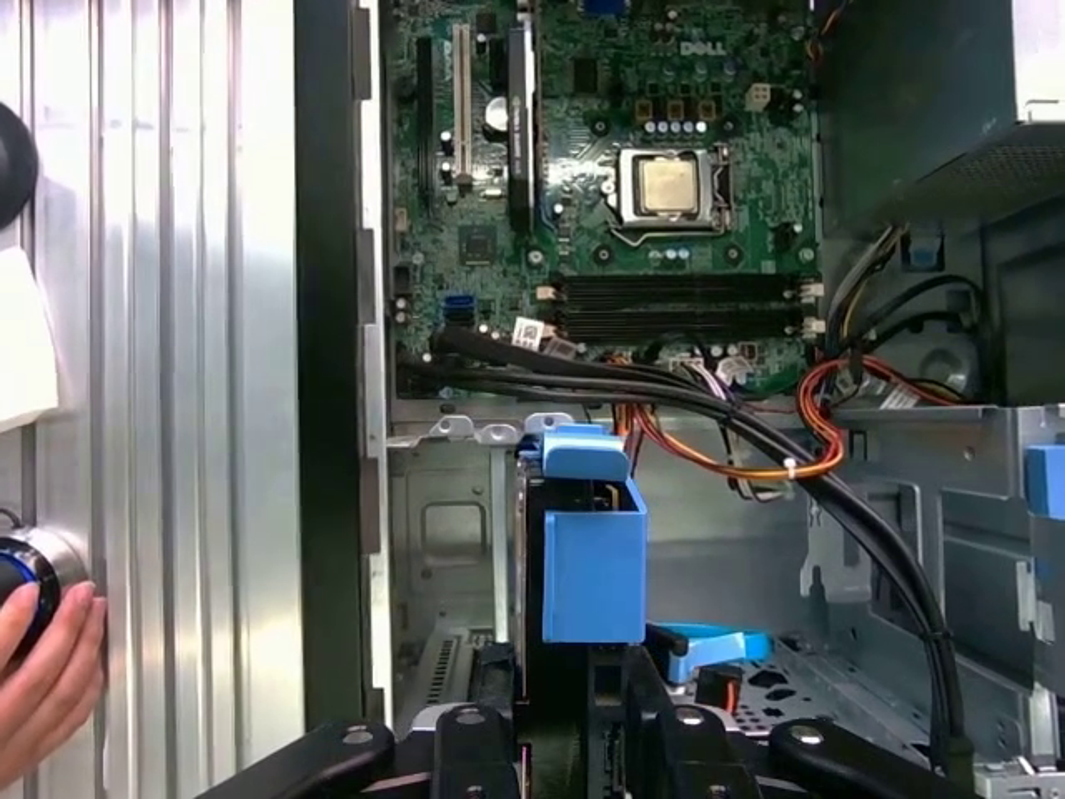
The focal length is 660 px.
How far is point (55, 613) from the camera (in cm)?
35.2
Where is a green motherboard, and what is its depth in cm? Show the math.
Pixel: (601, 153)
Edges: (393, 195), (814, 195)
Apparent size = 814 - 393 = 421 px
Real size ≈ 24.3 cm
Depth = focal length · real size / apparent size = 660 · 24.3 / 421 = 38.1 cm
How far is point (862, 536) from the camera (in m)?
0.28
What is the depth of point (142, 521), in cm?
37.7
